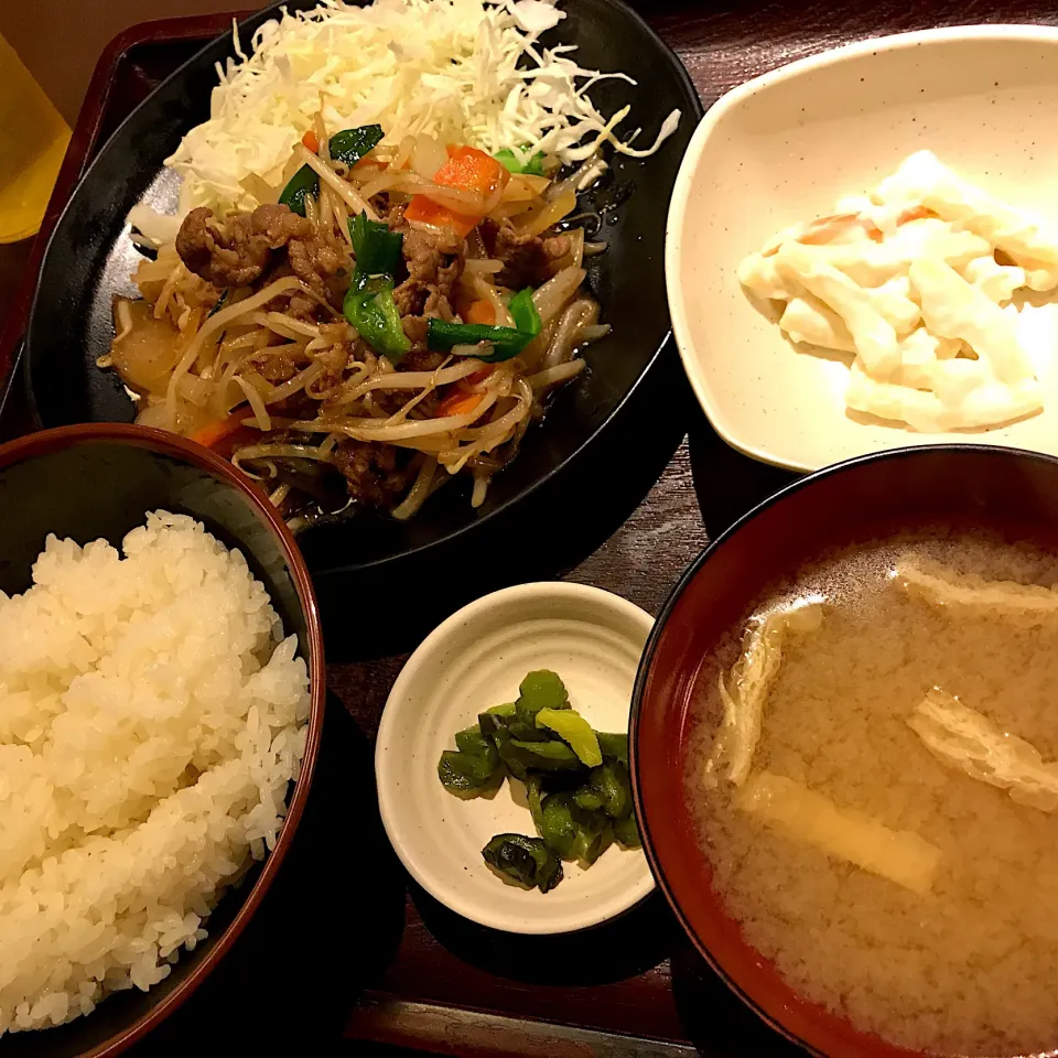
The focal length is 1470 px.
A grasp on the stir-fried beef at column 237, row 243 requires a jaw opening of about 2.1 centimetres.
The width of the carrot slice at column 464, row 180 is 2.0 centimetres.
The longest measurement of the stir-fried beef at column 237, row 243 is around 4.2 centimetres.
